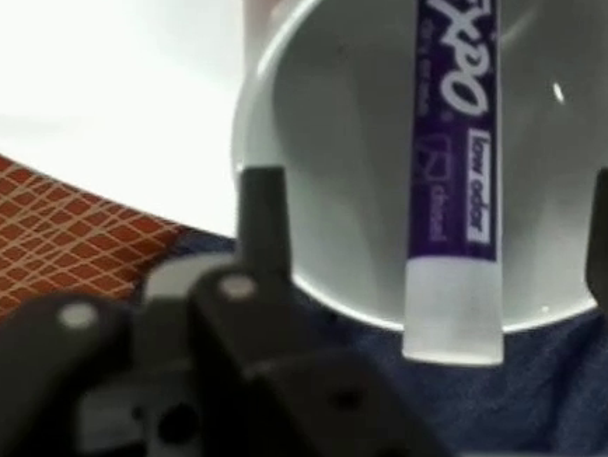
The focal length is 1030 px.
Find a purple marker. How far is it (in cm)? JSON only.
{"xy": [450, 265], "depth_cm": 18.2}
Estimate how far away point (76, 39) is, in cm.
26.4
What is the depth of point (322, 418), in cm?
9.3
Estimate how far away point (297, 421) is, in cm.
9.2
